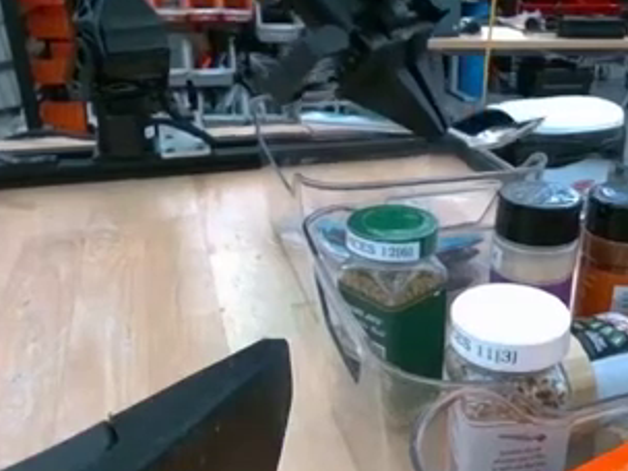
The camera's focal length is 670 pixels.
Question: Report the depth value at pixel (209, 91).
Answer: About 245.9 centimetres.

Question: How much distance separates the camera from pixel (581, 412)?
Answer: About 28.2 centimetres.

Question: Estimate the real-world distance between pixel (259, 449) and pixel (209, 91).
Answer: About 244.8 centimetres.

